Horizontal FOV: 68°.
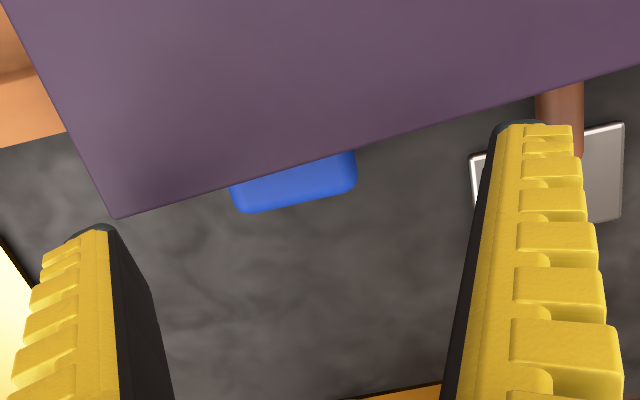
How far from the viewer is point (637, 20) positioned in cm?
15.8

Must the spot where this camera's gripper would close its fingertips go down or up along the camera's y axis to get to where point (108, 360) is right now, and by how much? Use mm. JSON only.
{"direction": "down", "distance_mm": 25}

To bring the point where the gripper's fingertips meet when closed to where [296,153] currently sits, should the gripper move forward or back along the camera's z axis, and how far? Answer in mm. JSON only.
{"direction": "forward", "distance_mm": 19}

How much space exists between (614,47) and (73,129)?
178 millimetres

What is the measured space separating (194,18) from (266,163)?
4.9 cm

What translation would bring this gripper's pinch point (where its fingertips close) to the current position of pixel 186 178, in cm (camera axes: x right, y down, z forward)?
(-4.0, -1.2, 1.7)

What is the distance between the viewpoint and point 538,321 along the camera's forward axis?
0.068 m

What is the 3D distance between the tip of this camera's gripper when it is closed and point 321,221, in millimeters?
113

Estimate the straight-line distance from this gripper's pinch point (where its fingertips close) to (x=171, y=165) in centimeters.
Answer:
4.9

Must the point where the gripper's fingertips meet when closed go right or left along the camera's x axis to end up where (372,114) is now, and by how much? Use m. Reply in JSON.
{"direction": "right", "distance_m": 0.021}

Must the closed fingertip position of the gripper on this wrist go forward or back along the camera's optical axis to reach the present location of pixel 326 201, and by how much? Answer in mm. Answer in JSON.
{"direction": "forward", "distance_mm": 107}

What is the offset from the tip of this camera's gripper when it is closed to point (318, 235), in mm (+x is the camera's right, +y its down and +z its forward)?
(3, 15, 117)

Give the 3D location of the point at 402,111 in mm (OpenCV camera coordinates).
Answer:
(28, -30, 159)

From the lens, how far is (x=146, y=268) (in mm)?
265

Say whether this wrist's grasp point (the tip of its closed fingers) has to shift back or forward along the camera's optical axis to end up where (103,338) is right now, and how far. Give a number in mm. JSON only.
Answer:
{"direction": "back", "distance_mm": 48}

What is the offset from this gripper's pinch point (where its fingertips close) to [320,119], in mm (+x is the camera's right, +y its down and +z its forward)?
(4, -31, 15)

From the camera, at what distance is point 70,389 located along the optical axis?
0.266 ft

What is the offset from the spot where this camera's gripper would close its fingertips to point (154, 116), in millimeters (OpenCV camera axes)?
(-47, -30, 7)

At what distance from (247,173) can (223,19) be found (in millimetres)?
49

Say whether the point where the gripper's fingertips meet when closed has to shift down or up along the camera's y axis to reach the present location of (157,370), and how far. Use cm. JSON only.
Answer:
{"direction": "down", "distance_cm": 3.3}
